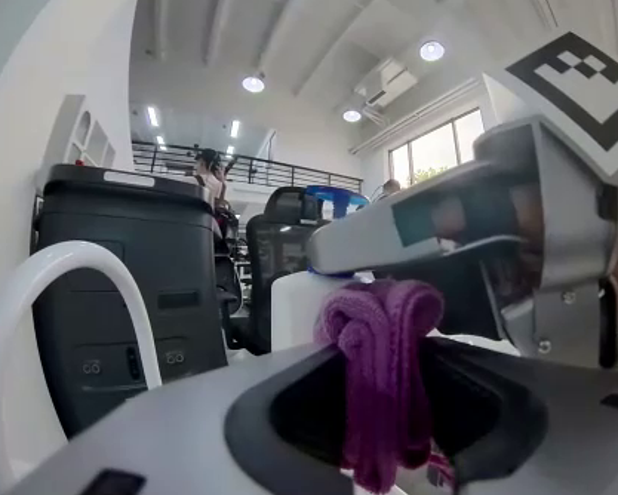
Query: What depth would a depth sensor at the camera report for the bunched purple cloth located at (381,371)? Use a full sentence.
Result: The estimated depth of the bunched purple cloth located at (381,371) from the camera is 0.06 m.
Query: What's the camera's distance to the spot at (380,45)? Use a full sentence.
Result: From where the picture was taken, the spot at (380,45) is about 3.78 m away.
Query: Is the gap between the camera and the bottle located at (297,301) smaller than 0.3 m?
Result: yes
